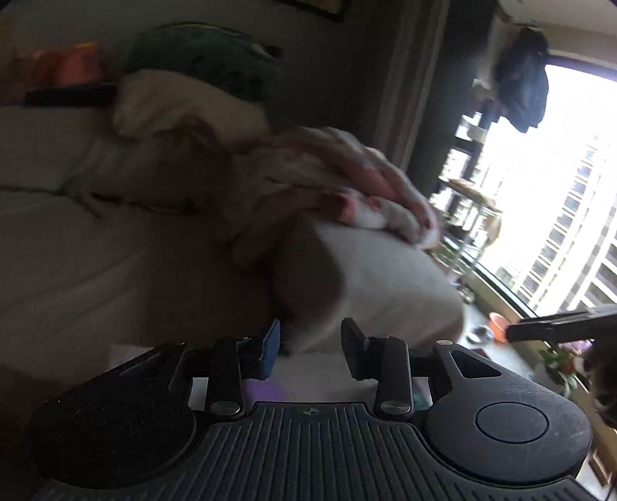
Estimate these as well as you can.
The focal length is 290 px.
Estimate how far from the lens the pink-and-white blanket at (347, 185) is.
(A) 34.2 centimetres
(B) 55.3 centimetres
B
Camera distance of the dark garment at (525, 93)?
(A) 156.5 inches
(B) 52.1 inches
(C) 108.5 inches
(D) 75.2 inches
B
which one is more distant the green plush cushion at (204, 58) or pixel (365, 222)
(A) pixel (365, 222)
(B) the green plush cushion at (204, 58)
B
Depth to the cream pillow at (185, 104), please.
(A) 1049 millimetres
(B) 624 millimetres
B
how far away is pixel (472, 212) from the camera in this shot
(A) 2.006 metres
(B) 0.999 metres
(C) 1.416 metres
A
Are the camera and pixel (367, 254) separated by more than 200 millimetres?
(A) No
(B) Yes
B
